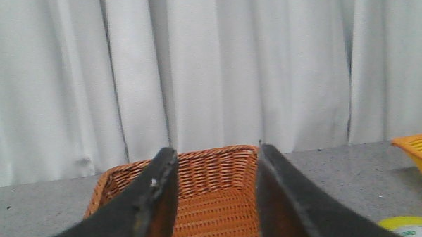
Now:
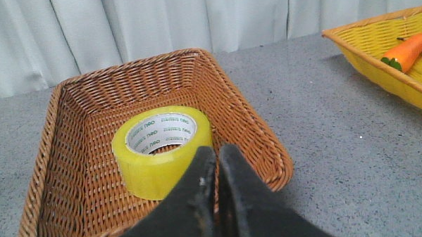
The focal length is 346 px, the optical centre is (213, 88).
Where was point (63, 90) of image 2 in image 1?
[110, 178]
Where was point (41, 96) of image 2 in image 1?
[86, 183]
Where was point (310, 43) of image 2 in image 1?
[375, 152]
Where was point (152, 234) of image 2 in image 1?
on the gripper
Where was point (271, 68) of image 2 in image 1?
[332, 175]
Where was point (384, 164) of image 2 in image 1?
out of view
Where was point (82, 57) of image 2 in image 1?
[134, 146]
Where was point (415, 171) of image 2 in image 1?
out of view
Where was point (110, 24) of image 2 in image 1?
[166, 116]
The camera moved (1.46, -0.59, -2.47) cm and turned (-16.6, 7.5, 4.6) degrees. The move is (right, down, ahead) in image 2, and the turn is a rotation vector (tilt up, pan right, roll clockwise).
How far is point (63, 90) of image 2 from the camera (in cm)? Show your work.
Match in image 1: (110, 178)
Lens distortion: small
With the camera's turn undone = (110, 178) rotated by (16.6, -7.5, -4.6) degrees = (67, 87)
Disparity in x = 67 - 63 = 4 px, too small to triangulate
Estimated depth ≈ 52.2 cm
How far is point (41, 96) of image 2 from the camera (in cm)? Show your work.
Match in image 1: (86, 183)
Lens distortion: small
With the camera's turn undone = (86, 183) rotated by (16.6, -7.5, -4.6) degrees = (42, 95)
Disparity in x = 42 - 41 = 1 px, too small to triangulate
Estimated depth ≈ 64.9 cm
